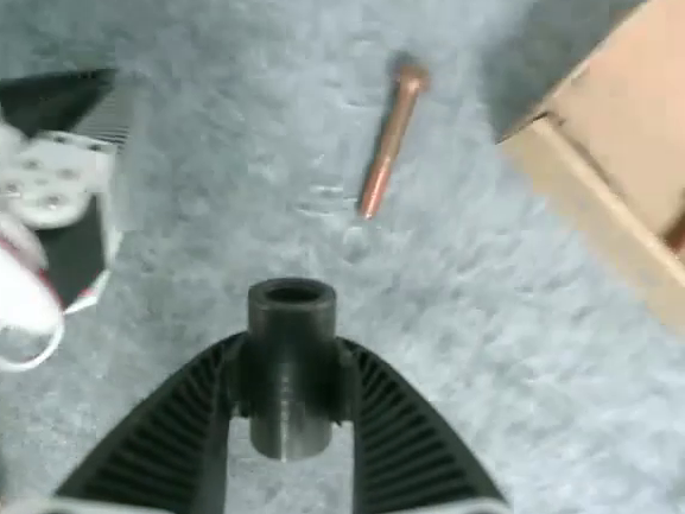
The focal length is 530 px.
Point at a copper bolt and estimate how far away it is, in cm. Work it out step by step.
Pixel: (389, 141)
Edge pixels: (374, 213), (416, 65)
Size in the image = √((416 − 374)² + (213 − 65)²) = 154 px
Real size ≈ 7.2 cm
Depth = focal length × real size / size in the image = 530 × 7.2 / 154 = 24.8 cm
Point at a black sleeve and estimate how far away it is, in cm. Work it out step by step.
Pixel: (292, 316)
Edge pixels: (239, 369), (347, 369)
Size in the image = 347 − 239 = 108 px
Real size ≈ 2.4 cm
Depth = focal length × real size / size in the image = 530 × 2.4 / 108 = 11.8 cm
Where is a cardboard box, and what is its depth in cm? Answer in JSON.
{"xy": [602, 189], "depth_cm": 21.0}
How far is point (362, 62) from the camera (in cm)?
25.6
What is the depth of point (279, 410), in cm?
11.0
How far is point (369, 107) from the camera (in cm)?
25.7
